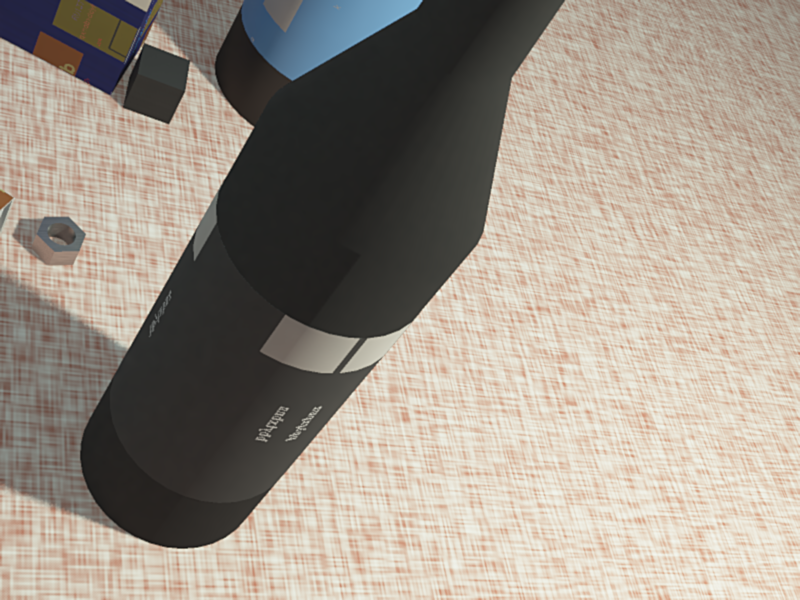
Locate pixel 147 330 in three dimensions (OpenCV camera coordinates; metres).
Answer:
(-0.088, 0.011, 0.399)

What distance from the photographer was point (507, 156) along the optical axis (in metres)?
0.717

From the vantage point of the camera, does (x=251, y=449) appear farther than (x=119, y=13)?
No

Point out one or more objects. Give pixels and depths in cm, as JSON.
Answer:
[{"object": "block", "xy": [156, 84], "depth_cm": 56.8}]

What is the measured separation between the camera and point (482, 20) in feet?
0.949

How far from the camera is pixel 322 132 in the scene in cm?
31.5

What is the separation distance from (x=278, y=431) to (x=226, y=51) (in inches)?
11.59

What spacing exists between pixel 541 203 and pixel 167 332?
369 mm

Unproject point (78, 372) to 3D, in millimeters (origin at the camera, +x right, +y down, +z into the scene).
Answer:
(-133, 30, 476)

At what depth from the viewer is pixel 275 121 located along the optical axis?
0.328 m

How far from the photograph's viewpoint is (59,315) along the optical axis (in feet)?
1.601

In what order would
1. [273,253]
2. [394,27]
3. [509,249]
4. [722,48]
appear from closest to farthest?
[394,27] < [273,253] < [509,249] < [722,48]

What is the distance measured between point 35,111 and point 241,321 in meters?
0.253

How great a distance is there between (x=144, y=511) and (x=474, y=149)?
204 mm

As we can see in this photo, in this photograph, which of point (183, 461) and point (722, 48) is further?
point (722, 48)

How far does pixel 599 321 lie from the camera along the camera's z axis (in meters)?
0.663

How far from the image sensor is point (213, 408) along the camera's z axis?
0.381 metres

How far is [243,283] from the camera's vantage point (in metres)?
0.345
